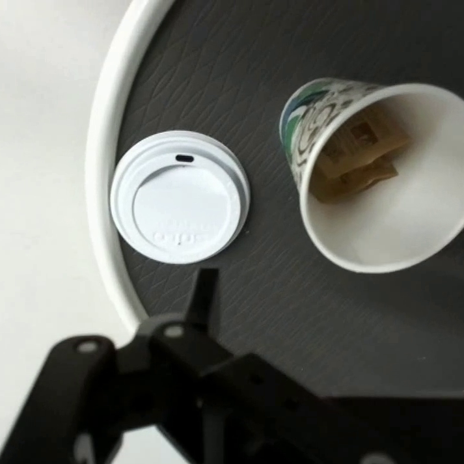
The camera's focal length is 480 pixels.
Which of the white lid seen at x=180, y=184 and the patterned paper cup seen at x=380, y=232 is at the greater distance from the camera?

the white lid

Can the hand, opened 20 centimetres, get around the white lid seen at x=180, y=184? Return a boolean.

true

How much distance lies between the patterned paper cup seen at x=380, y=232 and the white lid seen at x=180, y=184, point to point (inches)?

5.0 inches

